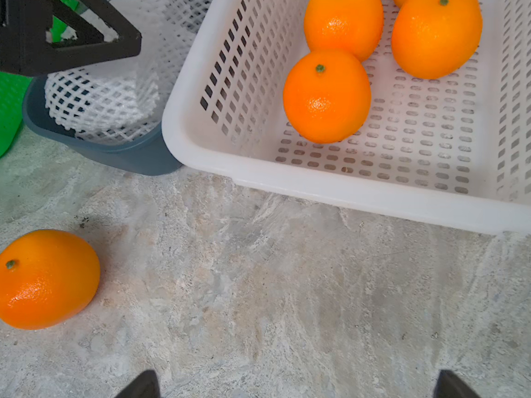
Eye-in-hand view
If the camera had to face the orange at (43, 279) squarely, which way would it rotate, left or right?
Left
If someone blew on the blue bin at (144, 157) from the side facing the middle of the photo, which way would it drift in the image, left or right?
Left
